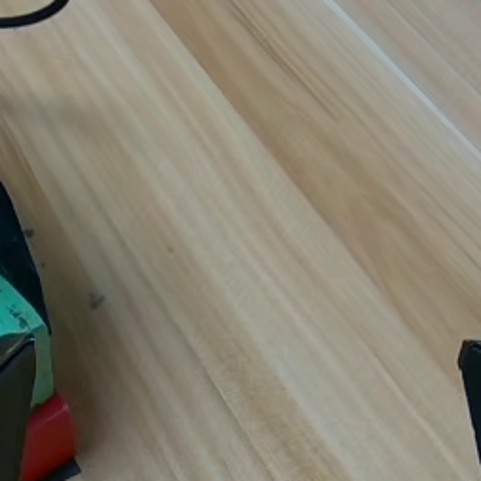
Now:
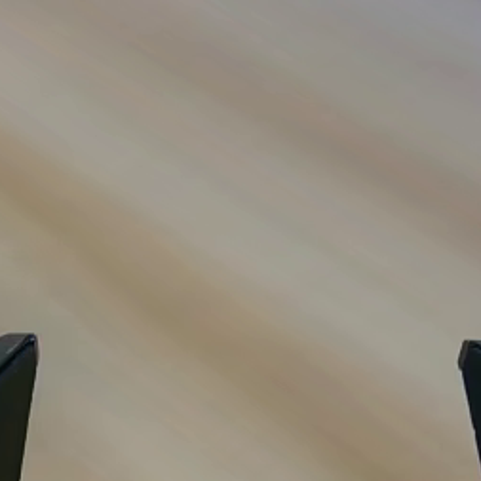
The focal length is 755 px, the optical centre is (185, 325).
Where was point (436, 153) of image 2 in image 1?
out of view
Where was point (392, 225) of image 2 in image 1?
out of view
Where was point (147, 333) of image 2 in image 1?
[337, 216]
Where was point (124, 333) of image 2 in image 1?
[311, 209]
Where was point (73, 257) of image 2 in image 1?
[268, 104]
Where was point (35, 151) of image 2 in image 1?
out of view
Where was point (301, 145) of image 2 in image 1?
out of view
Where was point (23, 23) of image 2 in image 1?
out of view
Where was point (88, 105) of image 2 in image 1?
out of view
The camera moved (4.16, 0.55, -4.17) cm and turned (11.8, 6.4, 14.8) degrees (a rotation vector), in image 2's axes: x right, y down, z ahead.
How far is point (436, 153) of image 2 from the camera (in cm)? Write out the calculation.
Same point in image 1: out of view, so can't triangulate
Depth ≈ 45.2 cm
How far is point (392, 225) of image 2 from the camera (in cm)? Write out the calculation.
Same point in image 1: out of view, so can't triangulate
Depth ≈ 41.4 cm
